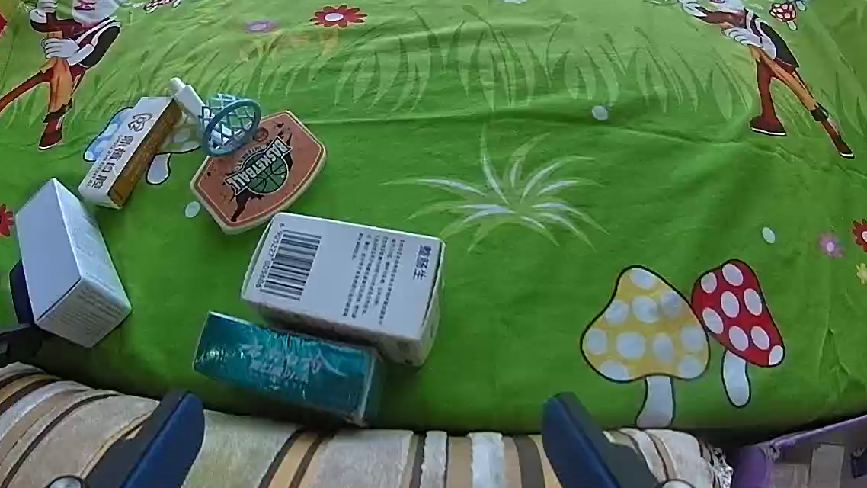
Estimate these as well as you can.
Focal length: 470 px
Question: Is the pixel column number of the white box at (70, 270) lower than that of the image's centre column?
Answer: yes

Question: To centre the teal box at (291, 365) in the photo, should the camera be panned right or left?
Answer: left

